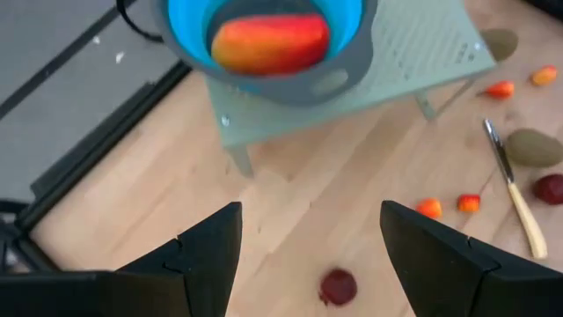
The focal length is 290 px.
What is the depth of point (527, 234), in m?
0.418
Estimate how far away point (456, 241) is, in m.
0.071
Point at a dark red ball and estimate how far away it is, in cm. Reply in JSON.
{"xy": [339, 286], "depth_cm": 36.9}
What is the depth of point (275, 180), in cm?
44.6
